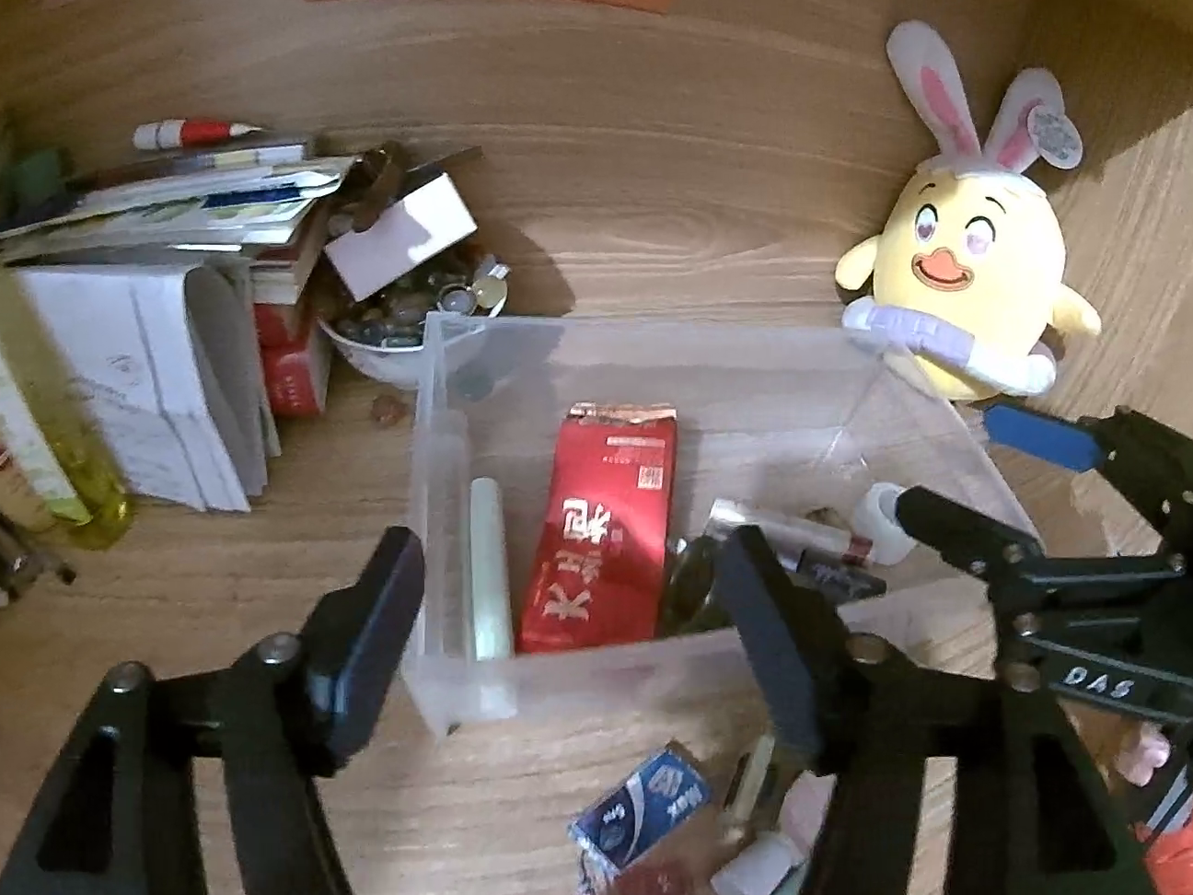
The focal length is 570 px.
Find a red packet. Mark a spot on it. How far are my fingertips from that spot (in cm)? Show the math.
Where the fingertips would meet: pixel (573, 539), depth: about 13.1 cm
Red packet: pixel (608, 535), depth: about 23.7 cm
Forward = object depth - fingertip depth = 23.7 - 13.1 = 10.6 cm
Right of the fingertips: about 1.5 cm
Down from the fingertips: about 2.7 cm
Distance = sqrt(forward^2 + right^2 + down^2) = sqrt(10.6^2 + 1.5^2 + 2.7^2) = 11.0 cm
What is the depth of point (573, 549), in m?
0.233
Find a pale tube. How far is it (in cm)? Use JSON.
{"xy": [489, 581], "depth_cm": 21.8}
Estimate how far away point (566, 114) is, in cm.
31.2
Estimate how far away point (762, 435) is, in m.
0.326
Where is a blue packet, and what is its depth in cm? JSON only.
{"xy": [641, 807], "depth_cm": 16.2}
